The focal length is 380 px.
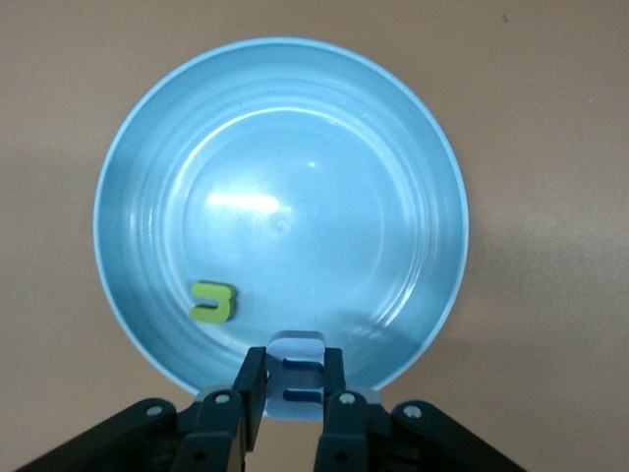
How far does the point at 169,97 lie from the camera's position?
0.669 ft

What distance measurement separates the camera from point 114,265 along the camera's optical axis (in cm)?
21.1

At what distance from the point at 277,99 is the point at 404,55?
0.078 m

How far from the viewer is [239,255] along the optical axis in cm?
22.5

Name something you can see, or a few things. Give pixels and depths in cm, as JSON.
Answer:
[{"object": "green letter", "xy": [225, 304], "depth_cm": 22.0}]

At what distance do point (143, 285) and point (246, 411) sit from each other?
126 millimetres

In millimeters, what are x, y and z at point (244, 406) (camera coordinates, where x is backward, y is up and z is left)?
(-122, -53, 24)

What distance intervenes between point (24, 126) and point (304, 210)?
18.2cm

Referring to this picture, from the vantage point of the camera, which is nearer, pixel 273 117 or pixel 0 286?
pixel 273 117

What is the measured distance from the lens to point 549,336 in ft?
0.730

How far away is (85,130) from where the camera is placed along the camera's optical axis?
23.2 centimetres

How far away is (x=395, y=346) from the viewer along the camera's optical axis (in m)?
0.209

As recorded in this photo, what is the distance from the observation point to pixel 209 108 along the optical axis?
0.701 feet

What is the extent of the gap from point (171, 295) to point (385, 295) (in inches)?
4.94

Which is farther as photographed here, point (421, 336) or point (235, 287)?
point (235, 287)

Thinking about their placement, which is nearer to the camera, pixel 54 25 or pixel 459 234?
pixel 459 234

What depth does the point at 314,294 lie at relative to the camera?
0.223 metres

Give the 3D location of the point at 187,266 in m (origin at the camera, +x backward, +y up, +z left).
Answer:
(-0.225, -0.016, 0.077)
